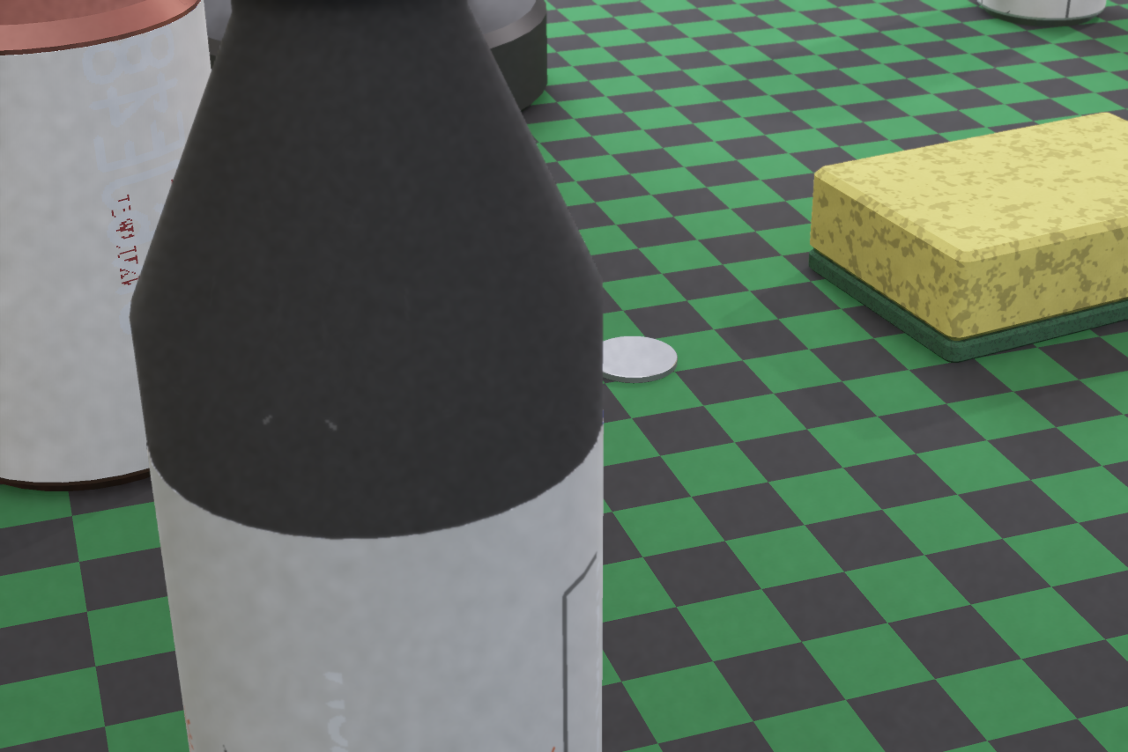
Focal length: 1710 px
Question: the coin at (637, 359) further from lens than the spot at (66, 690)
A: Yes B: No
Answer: A

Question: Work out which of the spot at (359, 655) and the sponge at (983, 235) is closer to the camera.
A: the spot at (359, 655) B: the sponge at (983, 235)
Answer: A

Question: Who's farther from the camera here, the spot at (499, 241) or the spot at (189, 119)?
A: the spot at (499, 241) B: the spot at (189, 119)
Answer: B

